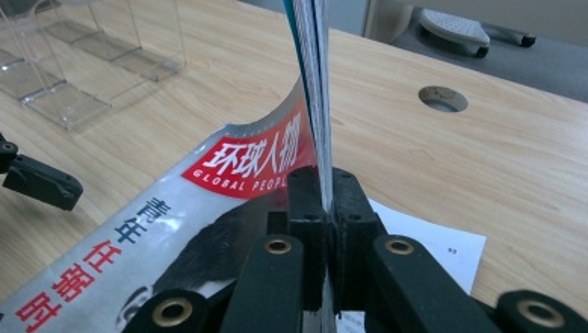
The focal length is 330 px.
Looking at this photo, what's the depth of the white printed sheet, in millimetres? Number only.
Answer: 212
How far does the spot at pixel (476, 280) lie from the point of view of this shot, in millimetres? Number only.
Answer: 200
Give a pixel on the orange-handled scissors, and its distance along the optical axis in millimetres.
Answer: Not in this picture.
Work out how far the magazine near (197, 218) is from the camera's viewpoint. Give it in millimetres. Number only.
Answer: 218
